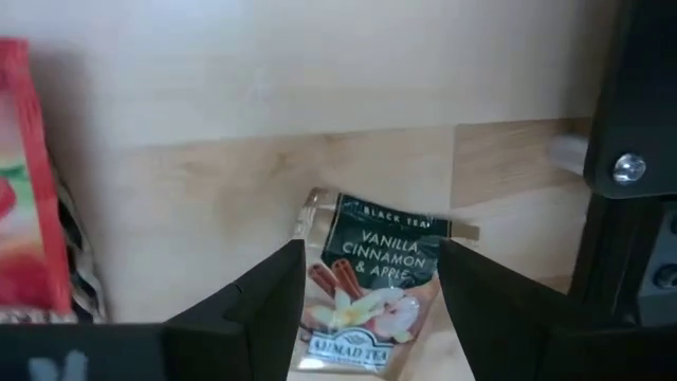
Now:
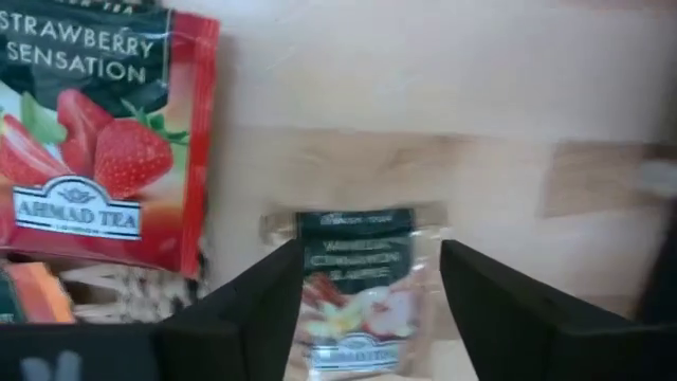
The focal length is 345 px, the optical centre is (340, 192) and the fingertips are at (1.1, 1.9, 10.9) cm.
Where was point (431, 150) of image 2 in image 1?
[317, 150]
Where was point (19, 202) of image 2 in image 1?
out of view
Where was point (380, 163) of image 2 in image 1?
[261, 169]
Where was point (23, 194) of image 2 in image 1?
out of view
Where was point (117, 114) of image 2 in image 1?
out of view
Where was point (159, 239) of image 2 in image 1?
[22, 278]
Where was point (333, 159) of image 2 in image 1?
[208, 171]
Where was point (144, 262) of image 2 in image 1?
[9, 304]
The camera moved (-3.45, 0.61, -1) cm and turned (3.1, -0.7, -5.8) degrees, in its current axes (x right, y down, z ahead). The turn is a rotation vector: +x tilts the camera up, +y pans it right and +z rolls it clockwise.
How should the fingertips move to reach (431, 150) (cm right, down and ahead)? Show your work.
Same point in image 1: (317, 150)
Lens distortion: small
With the camera's turn undone = (317, 150) rotated by (-3.1, 0.7, 5.8) degrees = (325, 167)
Disparity in x = 325 - 431 = -106 px
Pixels from centre = 325 - 340 = -15 px
Depth = (focal length * move right - pixels from centre * move ahead) / disparity = (345 * (-3.45) - (-15) * (-1)) / (-106) = (-1190.25 - 15) / (-106) = -1205.25 / (-106) = 11.4 cm
Right of the camera = (x - centre x) * depth / focal length = (431 - 340) * 11.4 / 345 = 3.0 cm
Down from the camera = (y - centre y) * depth / focal length = (150 - 192) * 11.4 / 345 = -1.4 cm
From the fingertips = (right, down, depth) - fingertips = (3.0, -1.4, 11.4) - (1.1, 1.9, 10.9) = (1.9, -3.3, 0.5) cm
Between the fingers? no
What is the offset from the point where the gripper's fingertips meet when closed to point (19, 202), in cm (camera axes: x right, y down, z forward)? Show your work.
Same point in image 1: out of view, so can't triangulate
Estimated depth ≈ 9.8 cm
Right of the camera = (x - centre x) * depth / focal length = (19 - 340) * 9.8 / 345 = -9.1 cm
Down from the camera = (y - centre y) * depth / focal length = (202 - 192) * 9.8 / 345 = 0.3 cm
From the fingertips = (right, down, depth) - fingertips = (-9.1, 0.3, 9.8) - (1.1, 1.9, 10.9) = (-10.2, -1.6, -1.1) cm
Between the fingers? no
